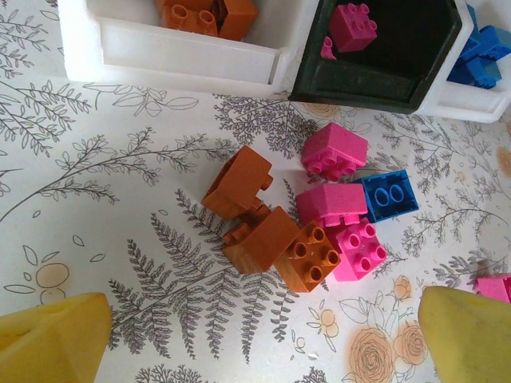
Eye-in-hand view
> What planar move lines the claw up with the orange brick near (178, 17), no forward motion? Roughly is fine.
Left: 0.05 m, then up: 0.08 m
> Can you confirm the orange lego near (311, 257) lies to the right of the end effector? Return a boolean.
True
> From fingertips to the blue brick near (389, 191), what's the distance? Roughly is fine.
0.16 m
> Say the depth of the orange brick near (178, 17). Roughly is fine.
0.18 m
> Is the orange-brown brick near (265, 233) inside 0.2 m of the manipulator's finger tips? Return a boolean.
True
